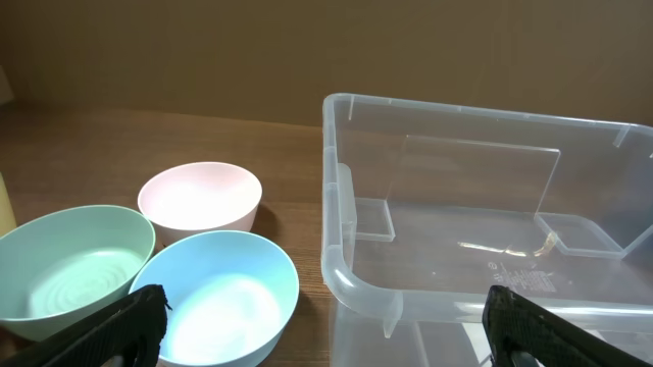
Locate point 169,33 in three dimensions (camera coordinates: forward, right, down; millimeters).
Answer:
(530, -254, -244)

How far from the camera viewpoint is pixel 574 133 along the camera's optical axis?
380 mm

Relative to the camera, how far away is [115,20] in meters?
0.521

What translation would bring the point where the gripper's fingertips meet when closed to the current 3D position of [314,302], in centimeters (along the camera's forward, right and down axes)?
(19.8, -1.0, 7.1)

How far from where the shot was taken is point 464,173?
1.338 ft

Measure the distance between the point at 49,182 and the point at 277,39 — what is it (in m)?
0.373

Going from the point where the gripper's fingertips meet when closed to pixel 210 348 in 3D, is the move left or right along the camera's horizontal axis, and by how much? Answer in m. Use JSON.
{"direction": "left", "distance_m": 0.087}

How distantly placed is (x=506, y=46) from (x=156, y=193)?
56.1 centimetres

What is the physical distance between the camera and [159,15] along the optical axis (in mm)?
516

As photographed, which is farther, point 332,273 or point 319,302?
point 319,302

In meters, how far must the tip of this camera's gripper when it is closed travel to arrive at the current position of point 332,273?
0.059

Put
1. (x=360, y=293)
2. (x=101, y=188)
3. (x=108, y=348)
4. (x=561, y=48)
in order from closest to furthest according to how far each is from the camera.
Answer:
(x=108, y=348) < (x=360, y=293) < (x=101, y=188) < (x=561, y=48)

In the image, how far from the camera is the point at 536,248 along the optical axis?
1.248 ft

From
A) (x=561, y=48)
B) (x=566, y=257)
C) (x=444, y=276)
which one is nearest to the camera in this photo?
(x=444, y=276)

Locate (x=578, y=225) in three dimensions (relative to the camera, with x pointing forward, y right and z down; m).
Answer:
(0.426, 0.326, 0.054)

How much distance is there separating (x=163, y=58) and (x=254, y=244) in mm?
430

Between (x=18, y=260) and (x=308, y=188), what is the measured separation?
11.46 inches

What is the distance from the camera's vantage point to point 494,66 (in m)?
0.555

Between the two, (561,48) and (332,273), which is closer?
(332,273)

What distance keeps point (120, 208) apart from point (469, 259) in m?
0.348

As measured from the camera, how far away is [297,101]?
0.591 metres

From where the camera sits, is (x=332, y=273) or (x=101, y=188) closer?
(x=332, y=273)

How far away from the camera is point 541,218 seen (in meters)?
0.427

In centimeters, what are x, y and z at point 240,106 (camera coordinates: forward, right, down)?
(59.8, -15.8, -14.1)

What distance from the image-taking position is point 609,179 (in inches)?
15.97

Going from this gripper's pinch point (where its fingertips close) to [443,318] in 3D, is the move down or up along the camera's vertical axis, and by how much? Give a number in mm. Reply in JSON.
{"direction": "down", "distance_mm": 25}

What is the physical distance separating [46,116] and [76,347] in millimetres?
652
